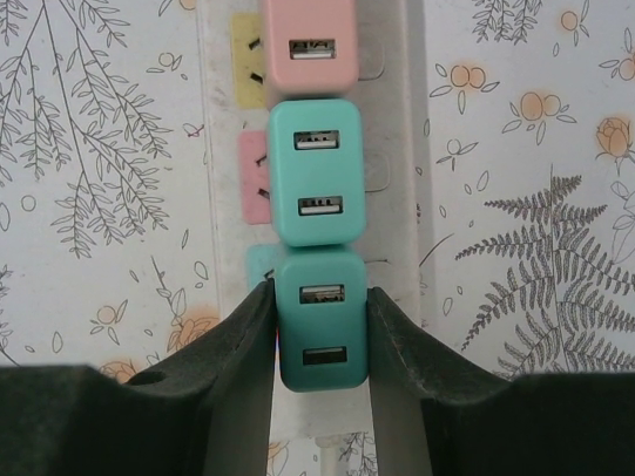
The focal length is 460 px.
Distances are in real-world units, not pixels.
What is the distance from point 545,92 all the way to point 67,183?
214mm

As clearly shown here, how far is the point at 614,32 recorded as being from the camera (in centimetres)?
21.0

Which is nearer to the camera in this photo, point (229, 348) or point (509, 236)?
point (229, 348)

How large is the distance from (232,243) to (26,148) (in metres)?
0.098

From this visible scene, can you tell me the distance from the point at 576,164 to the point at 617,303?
0.235 ft

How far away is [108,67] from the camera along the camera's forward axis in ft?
0.624

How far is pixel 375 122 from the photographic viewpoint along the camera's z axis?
0.173 m

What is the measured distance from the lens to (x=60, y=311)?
7.71 inches

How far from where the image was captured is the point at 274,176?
126 mm

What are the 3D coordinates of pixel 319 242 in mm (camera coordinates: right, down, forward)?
(1, 1, 129)

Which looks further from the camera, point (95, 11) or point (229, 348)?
point (95, 11)

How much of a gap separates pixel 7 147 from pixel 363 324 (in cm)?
16.3

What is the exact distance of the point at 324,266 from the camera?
0.128 meters

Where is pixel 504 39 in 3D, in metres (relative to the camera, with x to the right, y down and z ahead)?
(0.085, -0.090, 0.205)

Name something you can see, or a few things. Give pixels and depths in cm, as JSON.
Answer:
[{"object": "power strip", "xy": [391, 97], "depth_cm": 17.3}, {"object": "end teal plug", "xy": [322, 320], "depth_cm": 12.9}]

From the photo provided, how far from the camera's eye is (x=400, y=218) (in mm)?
176

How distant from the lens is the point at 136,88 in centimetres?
19.2

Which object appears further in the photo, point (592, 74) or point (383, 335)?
point (592, 74)
